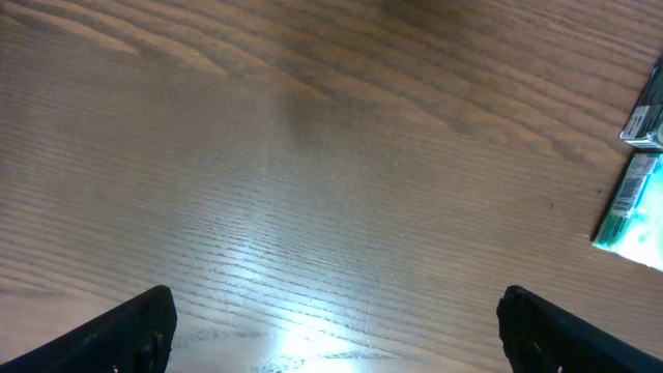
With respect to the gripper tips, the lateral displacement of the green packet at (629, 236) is 0.208 m to the right.
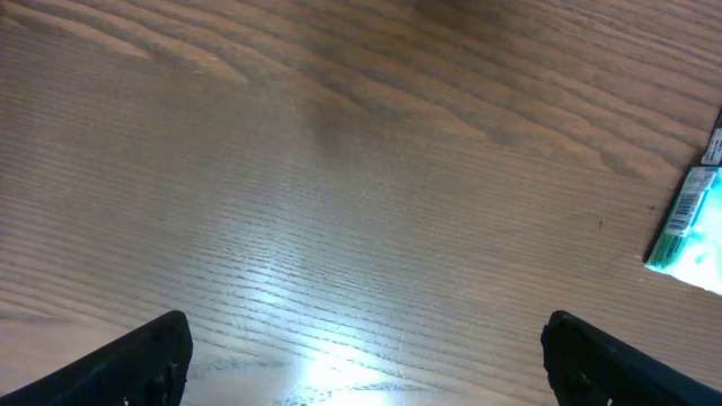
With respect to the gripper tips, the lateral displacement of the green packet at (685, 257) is 0.208 m to the right.
